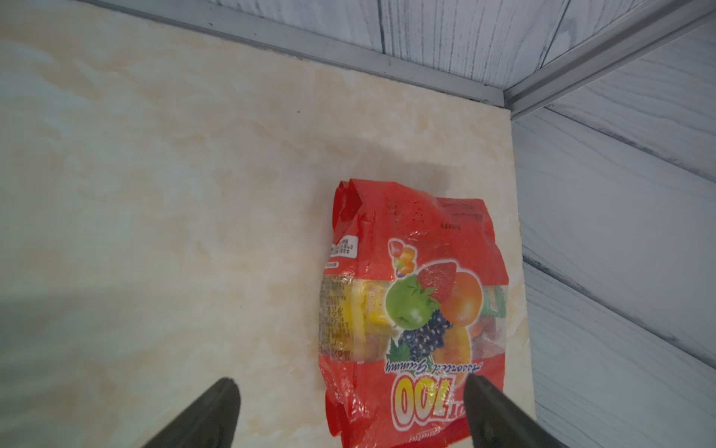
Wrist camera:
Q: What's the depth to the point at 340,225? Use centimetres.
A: The point at 340,225 sits about 18.3cm away.
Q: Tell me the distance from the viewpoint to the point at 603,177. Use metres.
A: About 0.276m from the camera.
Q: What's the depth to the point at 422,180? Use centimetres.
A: It's 24.4cm away.
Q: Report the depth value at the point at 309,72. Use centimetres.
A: Looks like 20.4cm.
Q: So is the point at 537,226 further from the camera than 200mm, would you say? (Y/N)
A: Y
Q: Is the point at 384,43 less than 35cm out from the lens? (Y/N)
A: Y
